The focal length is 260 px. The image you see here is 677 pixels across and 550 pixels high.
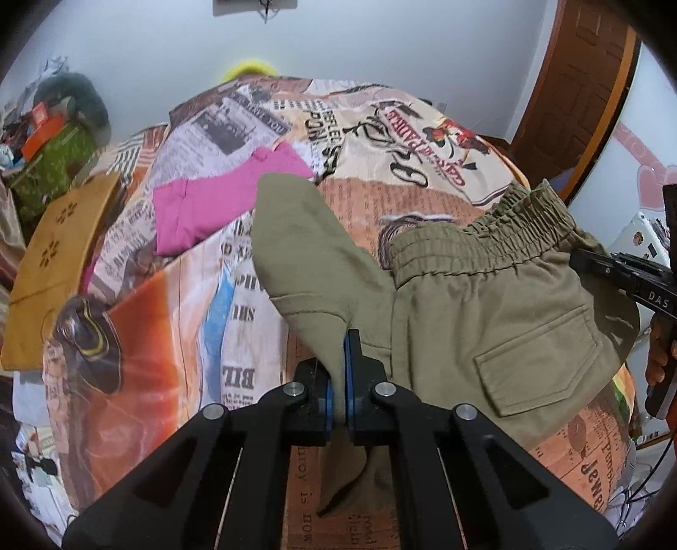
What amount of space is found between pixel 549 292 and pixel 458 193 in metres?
0.279

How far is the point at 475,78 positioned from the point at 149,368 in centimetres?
218.7

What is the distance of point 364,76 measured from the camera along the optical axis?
1199 millimetres

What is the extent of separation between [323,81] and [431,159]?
41.4 cm

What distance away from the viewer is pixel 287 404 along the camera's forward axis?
70mm

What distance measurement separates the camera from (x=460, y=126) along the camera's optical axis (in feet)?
1.585

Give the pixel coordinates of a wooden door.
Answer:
(584,85)

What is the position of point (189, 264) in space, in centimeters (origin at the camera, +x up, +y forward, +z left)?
(1.0, 26.7, 17.5)

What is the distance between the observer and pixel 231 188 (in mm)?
368

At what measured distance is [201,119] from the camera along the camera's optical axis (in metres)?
0.467

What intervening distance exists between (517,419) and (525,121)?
8.023 ft

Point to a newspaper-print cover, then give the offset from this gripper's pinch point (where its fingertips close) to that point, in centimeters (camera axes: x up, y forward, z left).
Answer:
[169, 339], offset (-3.7, 10.0, 18.4)

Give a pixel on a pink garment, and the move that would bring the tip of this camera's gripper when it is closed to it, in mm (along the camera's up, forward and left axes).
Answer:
(212, 207), offset (128, 205, 185)

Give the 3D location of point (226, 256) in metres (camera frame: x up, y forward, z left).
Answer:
(0.019, 0.288, 0.135)

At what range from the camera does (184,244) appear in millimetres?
302

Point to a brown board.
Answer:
(55, 262)

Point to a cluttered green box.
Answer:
[51,161]

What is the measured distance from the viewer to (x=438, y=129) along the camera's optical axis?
1.553 ft

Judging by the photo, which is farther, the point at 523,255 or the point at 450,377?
the point at 523,255

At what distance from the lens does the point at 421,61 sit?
1.155 m

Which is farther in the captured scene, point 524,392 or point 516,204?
point 516,204

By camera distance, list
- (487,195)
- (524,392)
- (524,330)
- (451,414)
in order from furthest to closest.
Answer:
(487,195) > (524,330) > (524,392) > (451,414)
